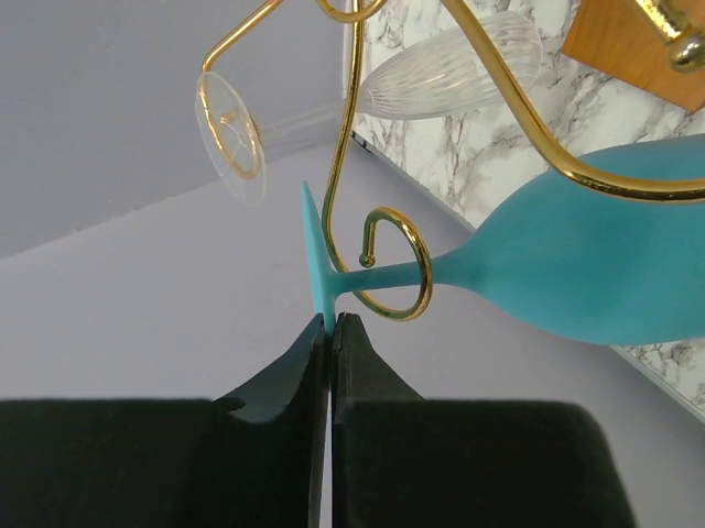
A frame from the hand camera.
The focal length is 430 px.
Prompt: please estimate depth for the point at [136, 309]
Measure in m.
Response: Approx. 0.487m.

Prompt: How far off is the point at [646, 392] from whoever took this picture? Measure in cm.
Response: Approx. 47.7cm.

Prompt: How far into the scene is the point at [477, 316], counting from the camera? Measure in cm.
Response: Approx. 53.0cm.

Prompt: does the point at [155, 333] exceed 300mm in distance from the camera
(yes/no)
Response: Yes.

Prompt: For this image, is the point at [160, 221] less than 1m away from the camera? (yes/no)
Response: Yes.

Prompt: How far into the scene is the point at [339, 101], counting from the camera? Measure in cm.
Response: Approx. 70.2cm.

